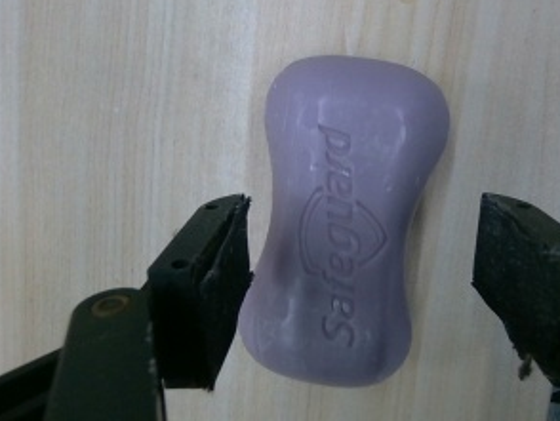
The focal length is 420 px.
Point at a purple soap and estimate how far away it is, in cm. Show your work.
Location: (355, 111)
Opposite edges: (324, 384), (364, 60)
Size in pixels = sqrt((364 - 324)**2 + (384 - 60)**2) = 326 px
Actual size ~ 9.0 cm
Distance from the camera = focal length * actual size / size in pixels = 420 * 9.0 / 326 = 11.6 cm
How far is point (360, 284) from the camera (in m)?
0.11
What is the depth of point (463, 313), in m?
0.14
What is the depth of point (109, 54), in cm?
13.9
